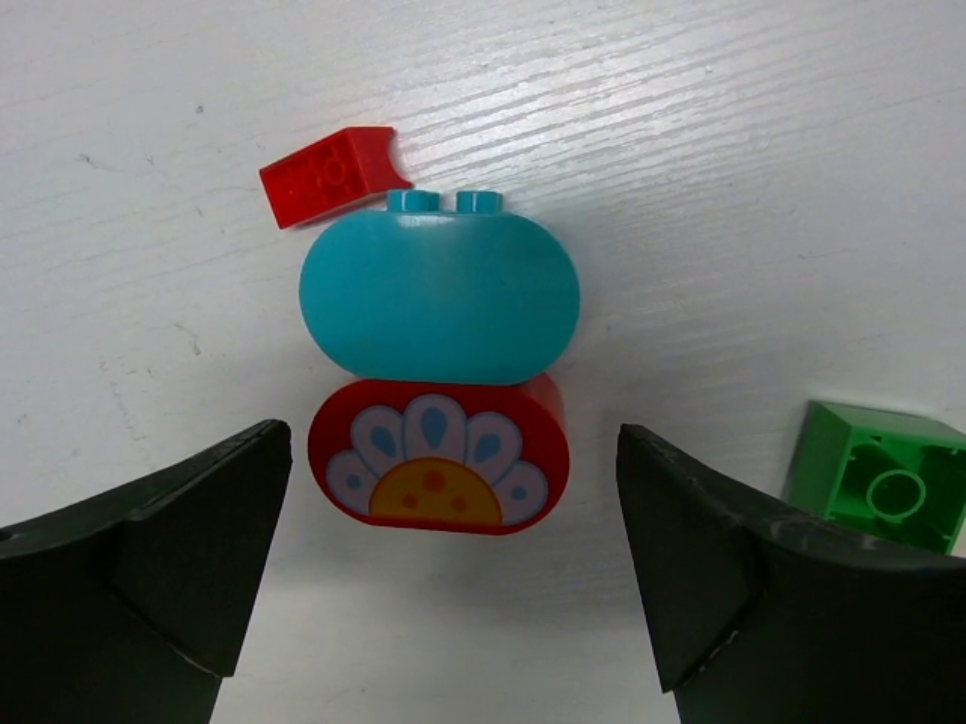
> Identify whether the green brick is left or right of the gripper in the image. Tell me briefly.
Hmm, right.
